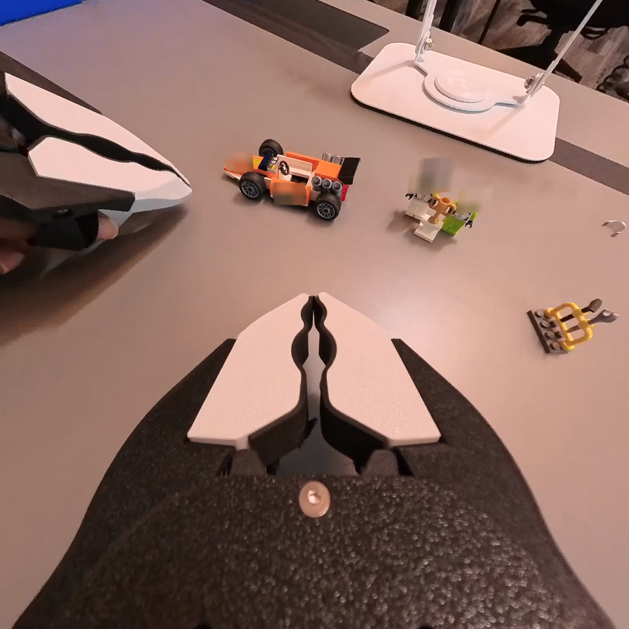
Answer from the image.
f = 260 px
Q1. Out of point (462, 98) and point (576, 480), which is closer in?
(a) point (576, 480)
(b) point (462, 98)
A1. a

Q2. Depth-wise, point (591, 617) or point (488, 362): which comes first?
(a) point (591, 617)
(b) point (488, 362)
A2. a

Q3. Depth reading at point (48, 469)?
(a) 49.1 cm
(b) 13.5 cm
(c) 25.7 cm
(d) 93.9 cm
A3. b

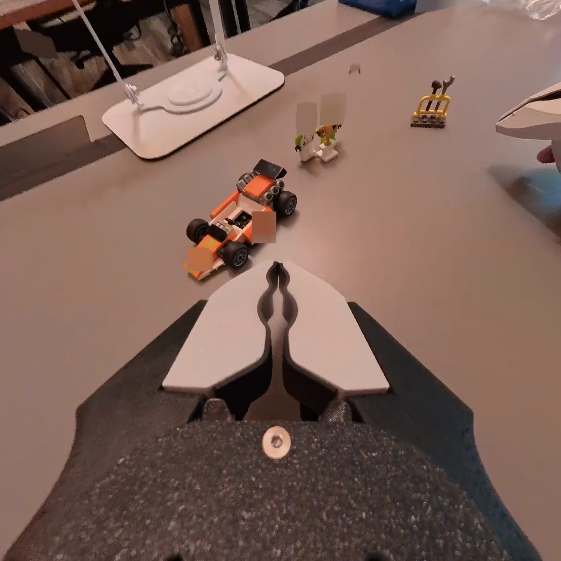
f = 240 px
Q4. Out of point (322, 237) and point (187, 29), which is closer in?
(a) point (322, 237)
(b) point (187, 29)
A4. a

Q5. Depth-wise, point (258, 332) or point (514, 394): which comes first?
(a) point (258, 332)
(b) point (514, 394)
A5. a

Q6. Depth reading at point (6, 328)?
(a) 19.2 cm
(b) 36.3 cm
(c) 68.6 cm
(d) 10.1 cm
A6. a

